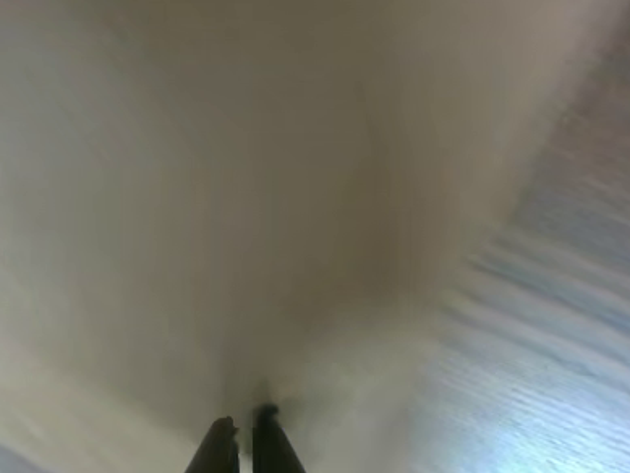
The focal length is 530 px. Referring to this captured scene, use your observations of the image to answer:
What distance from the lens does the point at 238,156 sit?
178 mm

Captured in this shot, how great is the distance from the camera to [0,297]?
20.8cm

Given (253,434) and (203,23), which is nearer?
(203,23)

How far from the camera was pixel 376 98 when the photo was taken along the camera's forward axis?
0.554 ft

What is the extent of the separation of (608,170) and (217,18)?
13.1 centimetres

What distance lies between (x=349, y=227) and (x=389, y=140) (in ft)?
0.103

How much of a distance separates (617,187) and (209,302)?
0.140 meters

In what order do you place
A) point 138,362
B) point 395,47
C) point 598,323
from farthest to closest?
point 138,362 → point 598,323 → point 395,47

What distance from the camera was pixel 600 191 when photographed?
176mm

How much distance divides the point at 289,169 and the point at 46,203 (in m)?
0.096

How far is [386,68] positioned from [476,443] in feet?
0.457

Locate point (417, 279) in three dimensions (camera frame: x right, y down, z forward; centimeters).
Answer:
(3.4, 1.5, 18.6)

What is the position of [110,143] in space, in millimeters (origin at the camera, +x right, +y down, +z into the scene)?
(-73, -34, 182)

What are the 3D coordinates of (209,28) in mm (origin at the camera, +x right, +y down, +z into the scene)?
(-34, -67, 167)

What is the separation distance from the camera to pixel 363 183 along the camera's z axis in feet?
0.580

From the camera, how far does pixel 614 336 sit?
0.187 metres

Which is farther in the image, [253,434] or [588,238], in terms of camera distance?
[253,434]

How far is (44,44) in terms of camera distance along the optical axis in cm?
17.5

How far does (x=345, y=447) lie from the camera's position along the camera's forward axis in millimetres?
208

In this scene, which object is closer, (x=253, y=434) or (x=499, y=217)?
(x=499, y=217)

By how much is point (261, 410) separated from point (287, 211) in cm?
8.1

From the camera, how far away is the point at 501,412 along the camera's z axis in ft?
0.652

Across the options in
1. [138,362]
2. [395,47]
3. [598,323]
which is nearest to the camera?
[395,47]
